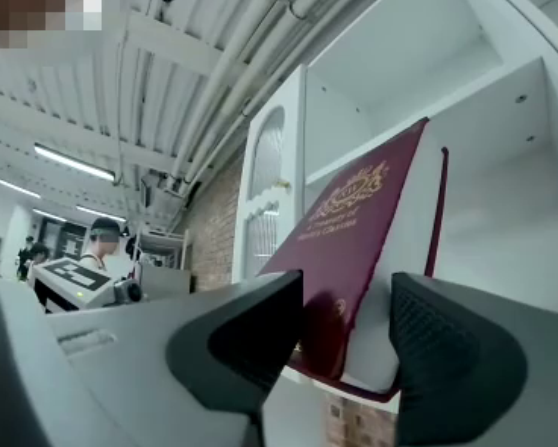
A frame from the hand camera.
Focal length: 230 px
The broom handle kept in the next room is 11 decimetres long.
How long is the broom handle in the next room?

11 decimetres

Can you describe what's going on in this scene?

A gripper with two dark fingers is at a maroon hardcover with gold lettering, next to a white cabinet with shelves. Behind it is a large industrial-looking room with a brick wall, a white corrugated ceiling with pipes, and strip lights. A person in a cap is in the background near some white equipment.

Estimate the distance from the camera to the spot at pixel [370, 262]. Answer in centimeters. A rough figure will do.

It's roughly 10 centimetres from the lens.

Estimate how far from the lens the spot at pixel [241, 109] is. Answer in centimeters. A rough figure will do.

Close to 157 centimetres.

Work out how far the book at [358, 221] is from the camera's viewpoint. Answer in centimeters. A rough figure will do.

13 centimetres from the camera.

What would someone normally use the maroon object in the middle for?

It is a book, used for reading.

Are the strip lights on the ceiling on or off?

They are on.

